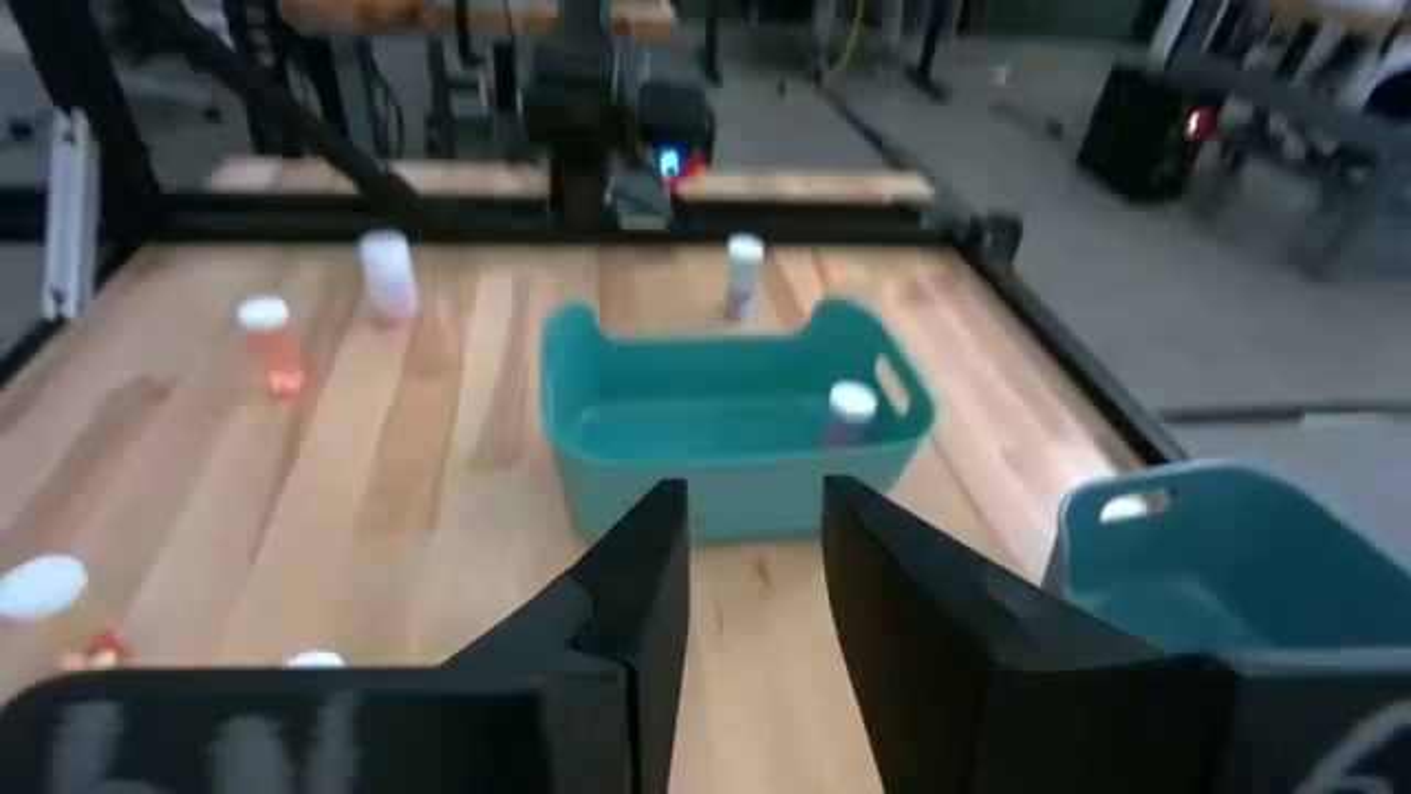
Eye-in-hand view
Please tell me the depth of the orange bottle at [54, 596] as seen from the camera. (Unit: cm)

27.0 cm.

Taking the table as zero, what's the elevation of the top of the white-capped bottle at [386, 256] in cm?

5.8 cm.

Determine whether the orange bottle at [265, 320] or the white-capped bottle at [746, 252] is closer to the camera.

The orange bottle.

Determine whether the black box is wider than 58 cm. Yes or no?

No.

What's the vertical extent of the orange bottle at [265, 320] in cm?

5.8 cm.

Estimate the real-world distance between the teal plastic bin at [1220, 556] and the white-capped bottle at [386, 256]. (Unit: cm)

54.0 cm.

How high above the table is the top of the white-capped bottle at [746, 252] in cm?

5.3 cm.

